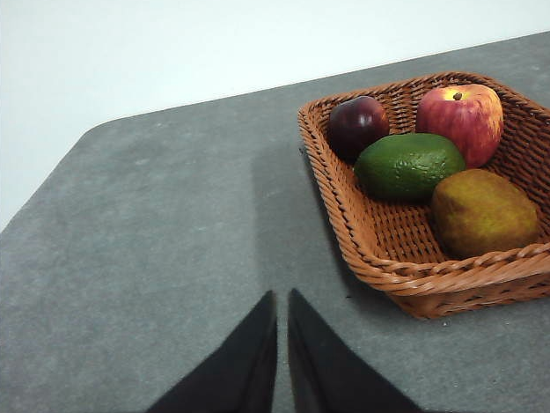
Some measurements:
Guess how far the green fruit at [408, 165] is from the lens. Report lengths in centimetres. Looks like 30.5 cm.
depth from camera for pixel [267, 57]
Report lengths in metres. Around 0.681 m.
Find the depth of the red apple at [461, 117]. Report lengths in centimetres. Maybe 32.3 cm.
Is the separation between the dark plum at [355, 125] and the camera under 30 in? yes
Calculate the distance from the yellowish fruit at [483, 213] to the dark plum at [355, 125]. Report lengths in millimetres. roughly 165 mm
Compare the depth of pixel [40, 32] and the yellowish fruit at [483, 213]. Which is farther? Pixel [40, 32].
